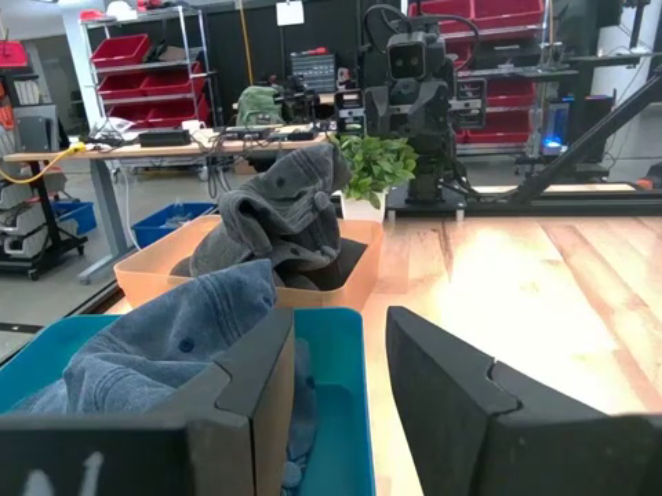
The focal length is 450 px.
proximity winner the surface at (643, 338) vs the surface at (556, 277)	the surface at (643, 338)
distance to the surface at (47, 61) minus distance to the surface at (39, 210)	197 cm
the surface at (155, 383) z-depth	21 cm
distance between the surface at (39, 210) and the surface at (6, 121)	59 cm
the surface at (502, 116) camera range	413 cm
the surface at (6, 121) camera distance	247 cm
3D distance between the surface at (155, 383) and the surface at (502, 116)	442 cm
